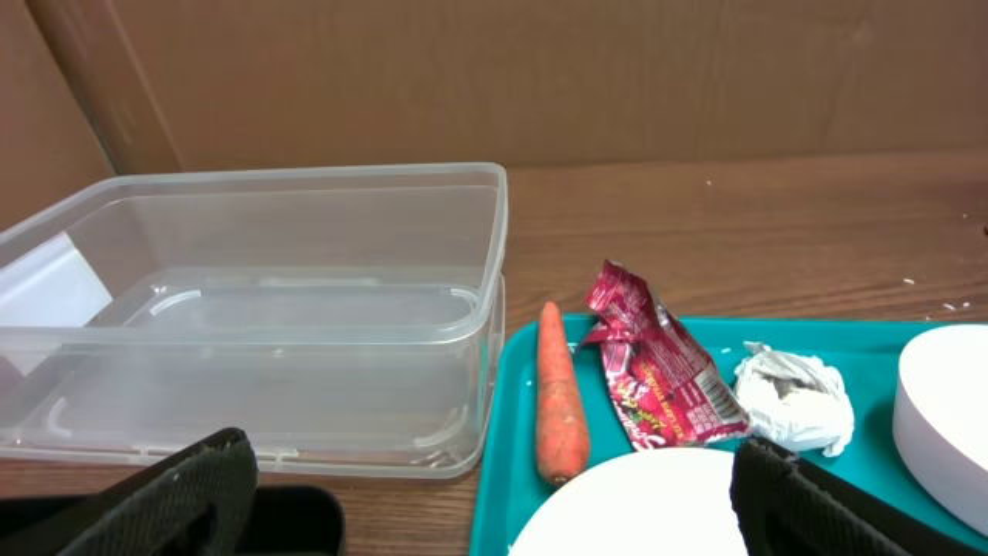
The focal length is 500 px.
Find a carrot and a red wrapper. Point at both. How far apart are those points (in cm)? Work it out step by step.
Carrot: at (561, 425), depth ≈ 25.9 cm
Red wrapper: at (676, 408), depth ≈ 27.6 cm
Difference in the image plane ≈ 6.7 cm
Depth difference = 27.6 - 25.9 = 1.7 cm
Total distance = √(difference in the image plane² + depth difference²) = √(6.7² + 1.7²) = 6.9 cm
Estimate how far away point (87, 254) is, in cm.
36.4
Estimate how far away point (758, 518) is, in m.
0.087
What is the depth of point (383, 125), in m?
0.602
